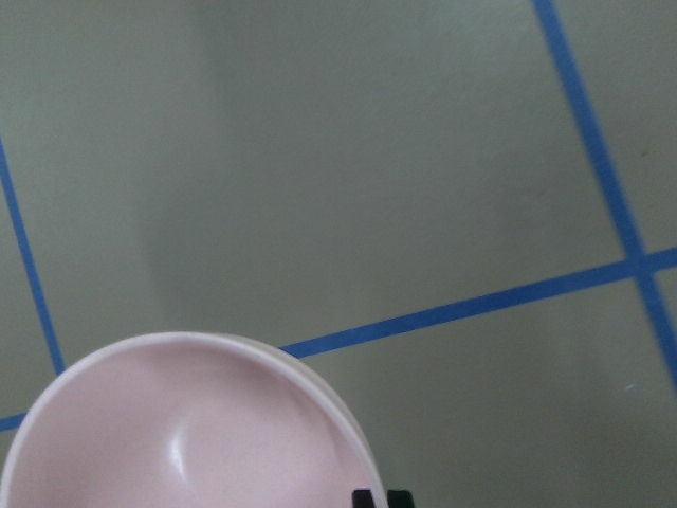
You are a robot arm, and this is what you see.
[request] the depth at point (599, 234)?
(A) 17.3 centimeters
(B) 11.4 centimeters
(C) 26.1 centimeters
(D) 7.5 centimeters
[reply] (C)
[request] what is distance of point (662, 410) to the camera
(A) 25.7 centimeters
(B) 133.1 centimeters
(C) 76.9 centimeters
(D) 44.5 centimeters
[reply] (A)
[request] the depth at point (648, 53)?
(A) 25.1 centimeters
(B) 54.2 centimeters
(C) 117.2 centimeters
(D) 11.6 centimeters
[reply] (A)
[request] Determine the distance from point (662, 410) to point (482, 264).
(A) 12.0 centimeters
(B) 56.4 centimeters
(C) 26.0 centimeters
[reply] (A)
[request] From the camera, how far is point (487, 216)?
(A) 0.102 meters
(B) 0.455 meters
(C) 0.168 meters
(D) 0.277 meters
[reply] (D)
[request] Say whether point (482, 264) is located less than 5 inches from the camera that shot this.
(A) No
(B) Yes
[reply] (A)
